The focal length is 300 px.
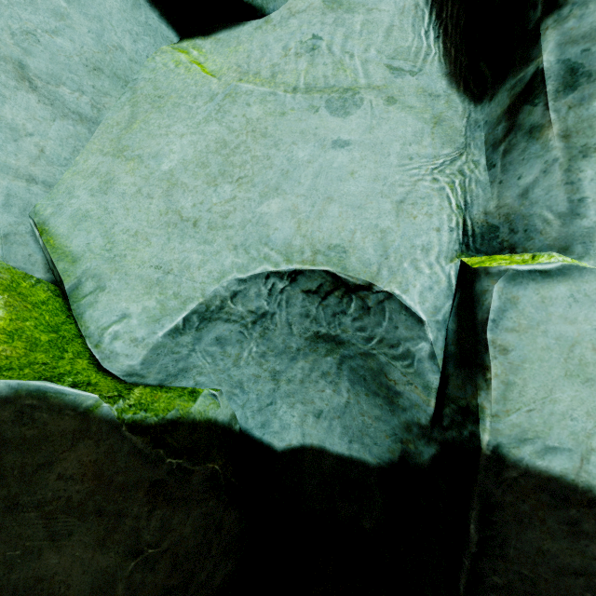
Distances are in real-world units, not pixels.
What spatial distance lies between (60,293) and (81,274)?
1.14 feet

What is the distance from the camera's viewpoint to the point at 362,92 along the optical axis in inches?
49.9

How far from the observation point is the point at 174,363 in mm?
1266

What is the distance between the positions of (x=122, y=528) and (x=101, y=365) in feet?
1.97

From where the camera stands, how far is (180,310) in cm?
118

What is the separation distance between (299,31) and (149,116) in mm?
826

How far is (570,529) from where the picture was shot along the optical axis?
90 centimetres

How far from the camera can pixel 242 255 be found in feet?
3.93

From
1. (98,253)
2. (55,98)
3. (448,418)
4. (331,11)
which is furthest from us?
(331,11)

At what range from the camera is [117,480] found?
1.07 meters

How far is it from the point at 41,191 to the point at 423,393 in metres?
1.86

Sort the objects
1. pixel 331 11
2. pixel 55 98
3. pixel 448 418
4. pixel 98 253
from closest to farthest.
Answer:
1. pixel 448 418
2. pixel 98 253
3. pixel 55 98
4. pixel 331 11

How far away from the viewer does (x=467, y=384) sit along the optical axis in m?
1.00

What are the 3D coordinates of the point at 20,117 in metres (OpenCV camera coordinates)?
(-1.18, -0.77, 1.27)

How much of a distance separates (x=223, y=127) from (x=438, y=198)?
0.97 m

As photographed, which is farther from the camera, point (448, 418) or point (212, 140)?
point (212, 140)

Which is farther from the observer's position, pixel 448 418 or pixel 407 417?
pixel 407 417

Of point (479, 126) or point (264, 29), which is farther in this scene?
point (264, 29)

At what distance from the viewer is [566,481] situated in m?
0.90

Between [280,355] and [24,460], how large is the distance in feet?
3.21

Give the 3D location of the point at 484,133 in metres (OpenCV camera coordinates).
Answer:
(0.71, -0.62, 1.13)

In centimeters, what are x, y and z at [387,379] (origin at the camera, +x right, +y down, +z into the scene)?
(38, 34, 125)

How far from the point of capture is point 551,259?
35.7 inches
